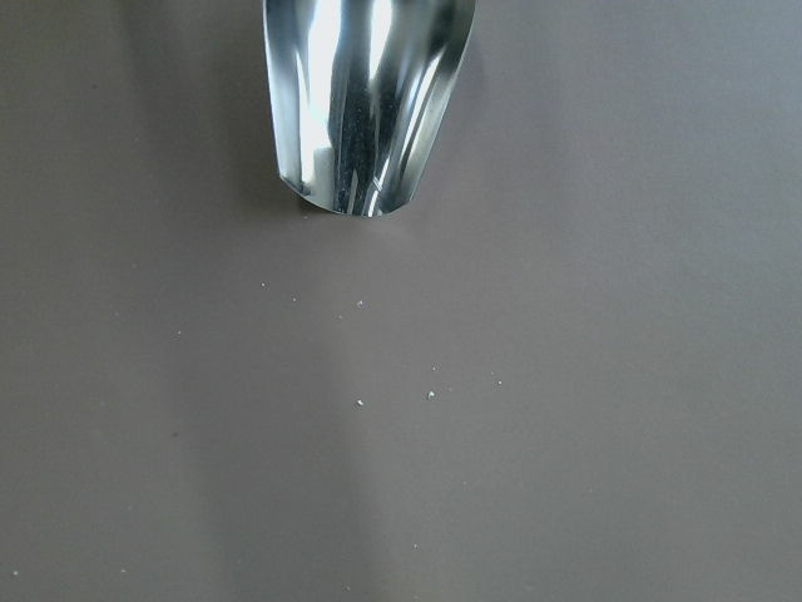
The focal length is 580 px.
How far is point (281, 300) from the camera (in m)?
0.315
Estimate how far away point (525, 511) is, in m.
0.320
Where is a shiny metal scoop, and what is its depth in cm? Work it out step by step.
Pixel: (360, 69)
Edges: (272, 107), (445, 107)
Size in pixels = 445 - 272 = 173 px
Real size ≈ 8.2 cm
Distance = focal length * real size / size in pixels = 580 * 8.2 / 173 = 27.5 cm
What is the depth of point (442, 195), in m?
0.304
